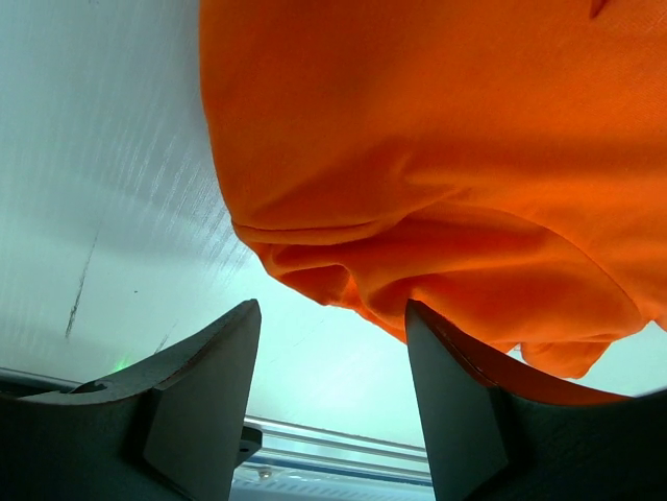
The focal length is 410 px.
Query: Depth estimate for the orange cloth at (456,156), please.
Result: I'd say 125 millimeters.
Query: Relative to my fingertips, how far to the side is the orange cloth at (456,156)?
Result: Approximately 39 millimeters right.
